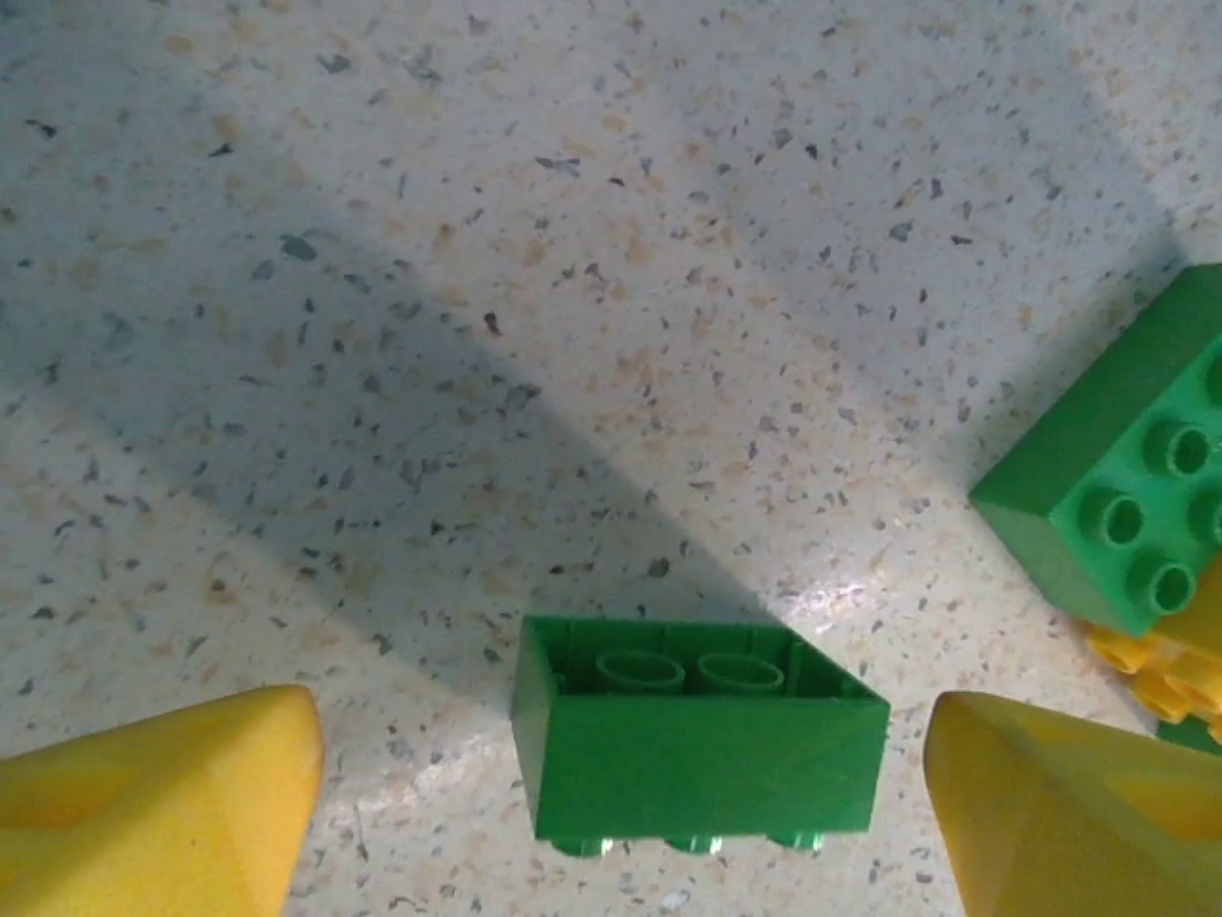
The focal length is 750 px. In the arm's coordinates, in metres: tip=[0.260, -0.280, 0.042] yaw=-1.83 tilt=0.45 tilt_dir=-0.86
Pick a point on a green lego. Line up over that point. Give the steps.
Green lego: pixel (684, 734)
Where the gripper would land: (620, 729)
Offset right in the image ≈ 0.009 m
Offset up in the image ≈ -0.002 m
Image right, in the arm's axes = (cos(yaw), sin(yaw)) = (cos(-1.83), sin(-1.83)) = (-0.256, -0.967)
Image up, in the arm's axes = (-sin(yaw), cos(yaw)) = (0.967, -0.256)
Move = offset right × image right + offset up × image up = 0.009 × (-0.256, -0.967) + (-0.002) × (0.967, -0.256) = (-0.004, -0.008) m
New position = tip + move = (0.260, -0.280) + (-0.004, -0.008) = (0.256, -0.288) m
Length of the move = √((-0.004)² + (-0.008)²) = 0.009 m
Lined up before moving (within 0.02 m)? 0.009 < 0.02, so yes
